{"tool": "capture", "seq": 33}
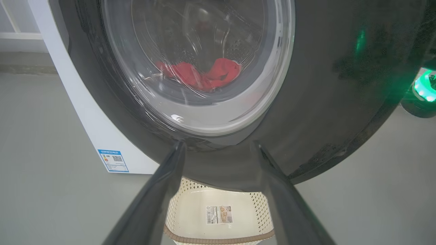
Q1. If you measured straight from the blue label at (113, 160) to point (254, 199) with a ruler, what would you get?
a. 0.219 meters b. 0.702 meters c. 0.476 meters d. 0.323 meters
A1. c. 0.476 meters

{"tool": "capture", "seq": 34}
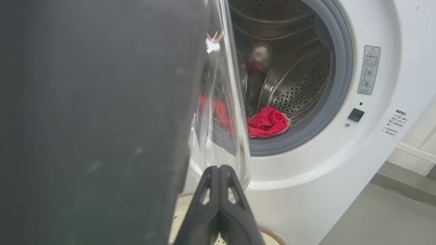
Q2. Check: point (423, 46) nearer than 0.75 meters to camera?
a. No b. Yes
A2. b. Yes

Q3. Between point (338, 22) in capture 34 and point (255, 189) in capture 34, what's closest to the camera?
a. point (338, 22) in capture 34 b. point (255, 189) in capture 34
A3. a. point (338, 22) in capture 34

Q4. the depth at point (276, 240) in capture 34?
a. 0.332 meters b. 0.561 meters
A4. b. 0.561 meters

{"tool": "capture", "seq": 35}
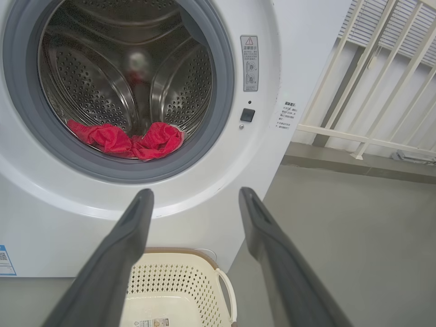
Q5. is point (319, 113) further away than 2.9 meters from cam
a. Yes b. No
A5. b. No

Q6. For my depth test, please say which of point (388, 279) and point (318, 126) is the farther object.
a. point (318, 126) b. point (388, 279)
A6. a. point (318, 126)

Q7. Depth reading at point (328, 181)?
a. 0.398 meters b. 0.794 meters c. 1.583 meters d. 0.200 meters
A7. c. 1.583 meters

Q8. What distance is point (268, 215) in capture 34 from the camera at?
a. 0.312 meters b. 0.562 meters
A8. b. 0.562 meters

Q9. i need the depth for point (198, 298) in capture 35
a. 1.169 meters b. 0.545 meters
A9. b. 0.545 meters

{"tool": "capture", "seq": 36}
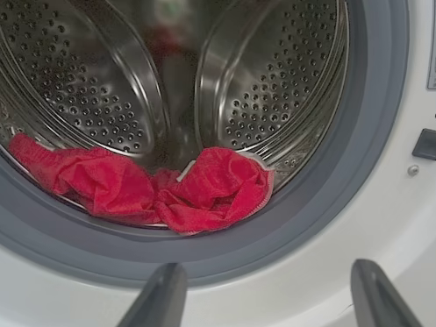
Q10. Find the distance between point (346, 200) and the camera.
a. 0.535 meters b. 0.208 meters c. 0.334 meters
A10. c. 0.334 meters

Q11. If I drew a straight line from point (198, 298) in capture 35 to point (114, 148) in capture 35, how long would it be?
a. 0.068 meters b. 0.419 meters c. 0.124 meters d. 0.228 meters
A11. b. 0.419 meters

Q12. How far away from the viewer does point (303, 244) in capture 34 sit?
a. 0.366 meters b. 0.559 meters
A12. b. 0.559 meters

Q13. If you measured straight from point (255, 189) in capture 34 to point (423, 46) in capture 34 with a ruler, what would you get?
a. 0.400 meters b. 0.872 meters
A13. a. 0.400 meters

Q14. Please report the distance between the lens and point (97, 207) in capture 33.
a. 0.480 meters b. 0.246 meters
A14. a. 0.480 meters

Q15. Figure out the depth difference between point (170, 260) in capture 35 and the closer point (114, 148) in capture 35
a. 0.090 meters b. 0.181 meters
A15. a. 0.090 meters

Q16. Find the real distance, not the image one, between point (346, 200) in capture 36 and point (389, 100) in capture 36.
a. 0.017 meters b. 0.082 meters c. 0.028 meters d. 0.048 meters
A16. b. 0.082 meters

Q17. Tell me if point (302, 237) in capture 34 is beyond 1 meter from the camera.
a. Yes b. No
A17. b. No

